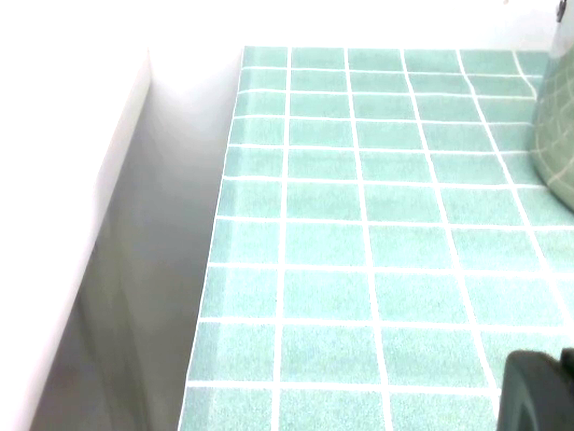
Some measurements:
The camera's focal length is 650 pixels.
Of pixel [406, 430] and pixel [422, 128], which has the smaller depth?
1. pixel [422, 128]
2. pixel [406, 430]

2

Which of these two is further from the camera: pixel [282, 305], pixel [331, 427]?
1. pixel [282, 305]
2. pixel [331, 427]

1

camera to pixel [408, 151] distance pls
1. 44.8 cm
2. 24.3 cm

1

